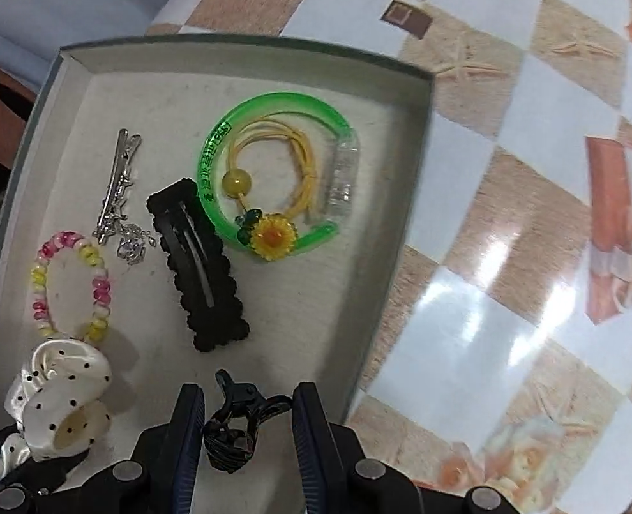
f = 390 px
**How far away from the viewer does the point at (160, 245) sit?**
18.7 centimeters.

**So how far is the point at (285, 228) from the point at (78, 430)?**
11.8 centimeters.

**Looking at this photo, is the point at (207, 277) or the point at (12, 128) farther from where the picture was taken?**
The point at (12, 128).

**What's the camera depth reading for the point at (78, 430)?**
12.3 centimeters.

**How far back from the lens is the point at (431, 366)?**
16.8 centimeters.

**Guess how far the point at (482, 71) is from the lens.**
17.7 centimeters.

